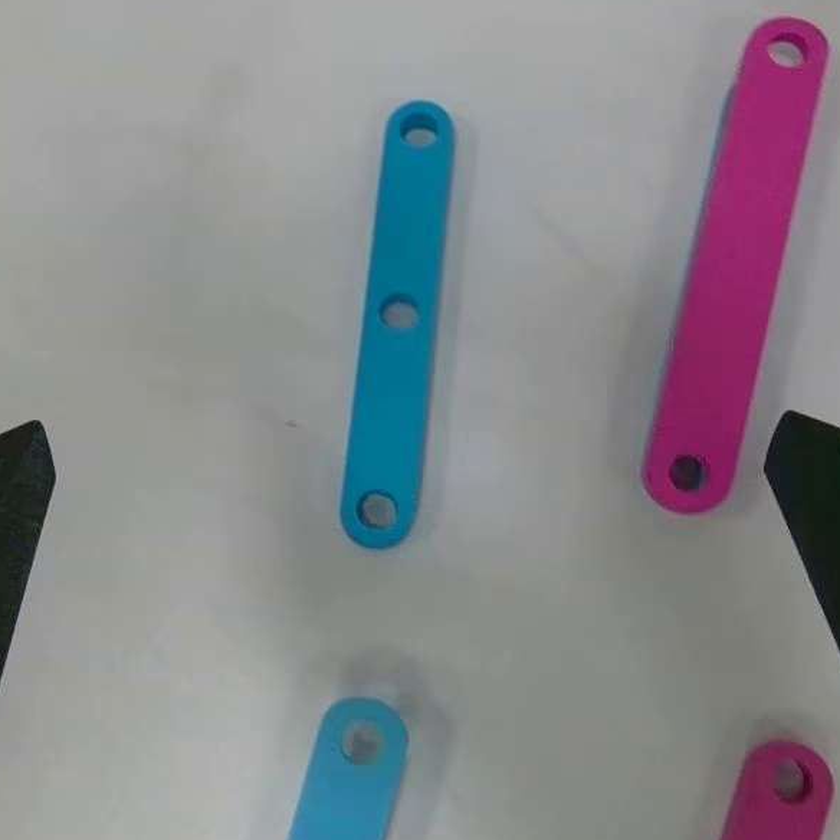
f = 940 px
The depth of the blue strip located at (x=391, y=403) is 22.8 centimeters.
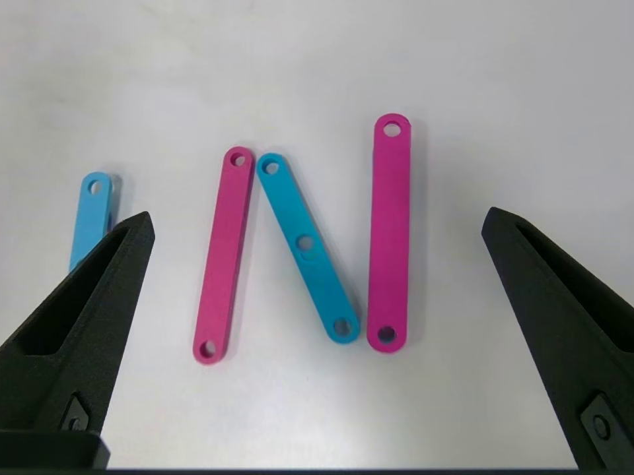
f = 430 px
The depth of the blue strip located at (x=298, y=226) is 24.1 centimeters.
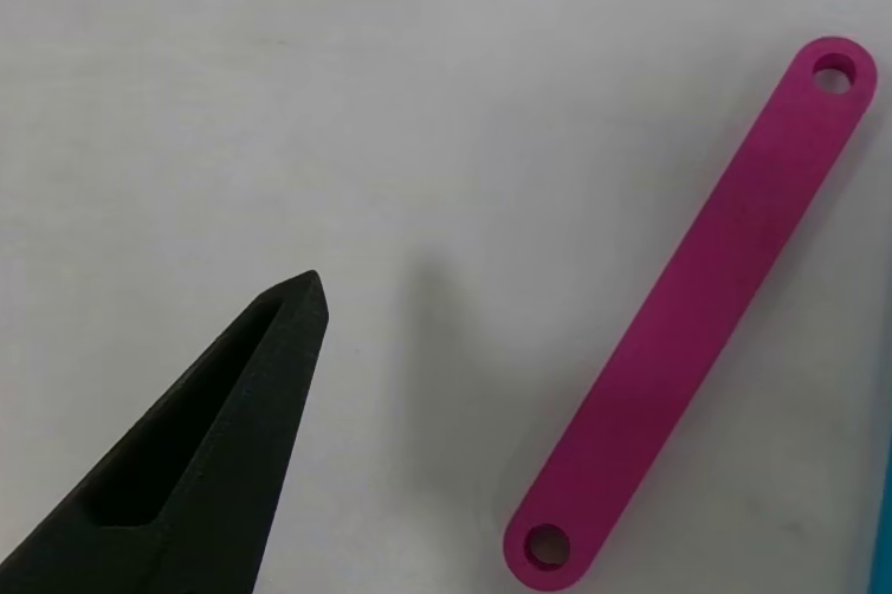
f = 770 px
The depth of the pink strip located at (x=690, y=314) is 15.3 centimeters.
